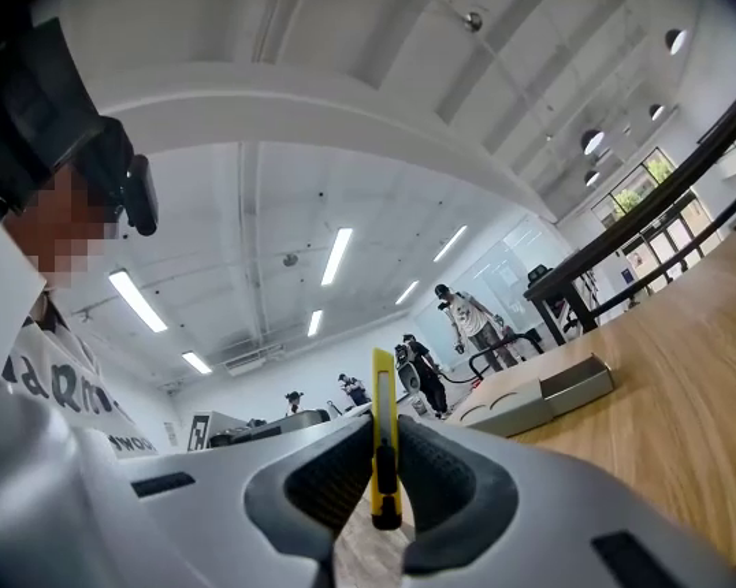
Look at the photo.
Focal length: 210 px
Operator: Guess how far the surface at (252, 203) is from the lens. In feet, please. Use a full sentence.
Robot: The camera's distance to the surface at (252, 203) comes out to 7.6 feet.
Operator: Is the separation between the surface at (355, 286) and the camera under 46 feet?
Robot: yes
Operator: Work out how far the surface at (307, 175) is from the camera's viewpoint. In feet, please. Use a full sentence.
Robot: The surface at (307, 175) has a depth from the camera of 8.5 feet.
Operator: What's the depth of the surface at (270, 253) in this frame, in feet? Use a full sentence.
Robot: Relative to the camera, the surface at (270, 253) sits at a depth of 10.9 feet.
